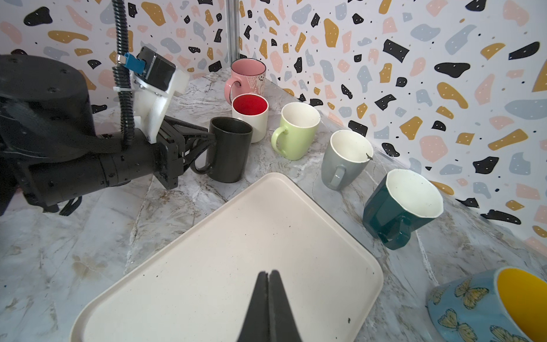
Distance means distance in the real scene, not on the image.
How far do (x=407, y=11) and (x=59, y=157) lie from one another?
1.871 feet

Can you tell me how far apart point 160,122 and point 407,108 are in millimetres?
510

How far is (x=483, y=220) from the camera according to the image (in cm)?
43.7

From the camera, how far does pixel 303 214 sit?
385 millimetres

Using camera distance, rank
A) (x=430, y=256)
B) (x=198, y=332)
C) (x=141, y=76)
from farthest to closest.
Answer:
(x=430, y=256)
(x=198, y=332)
(x=141, y=76)

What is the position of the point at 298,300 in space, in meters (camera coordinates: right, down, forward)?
(0.038, 0.181, 0.297)

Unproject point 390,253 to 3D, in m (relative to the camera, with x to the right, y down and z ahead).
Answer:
(0.210, 0.139, 0.362)

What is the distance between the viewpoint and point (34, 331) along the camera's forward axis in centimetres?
24.4

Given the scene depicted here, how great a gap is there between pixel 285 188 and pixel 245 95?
228 mm

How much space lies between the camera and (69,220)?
330 mm

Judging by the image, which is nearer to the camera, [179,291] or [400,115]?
[179,291]

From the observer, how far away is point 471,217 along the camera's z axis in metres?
0.430

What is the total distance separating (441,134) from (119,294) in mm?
658

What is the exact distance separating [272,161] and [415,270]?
1.076ft

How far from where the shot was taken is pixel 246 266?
31.6 cm

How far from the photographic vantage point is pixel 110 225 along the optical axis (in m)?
0.333

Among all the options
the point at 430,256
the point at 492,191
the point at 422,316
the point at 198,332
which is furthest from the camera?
the point at 492,191

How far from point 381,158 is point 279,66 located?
41.8cm

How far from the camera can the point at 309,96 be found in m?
0.632

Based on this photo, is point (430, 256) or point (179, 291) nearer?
point (179, 291)

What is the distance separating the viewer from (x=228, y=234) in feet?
1.128

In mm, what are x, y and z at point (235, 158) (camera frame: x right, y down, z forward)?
(-71, -22, 366)

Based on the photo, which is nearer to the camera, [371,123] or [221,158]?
[221,158]
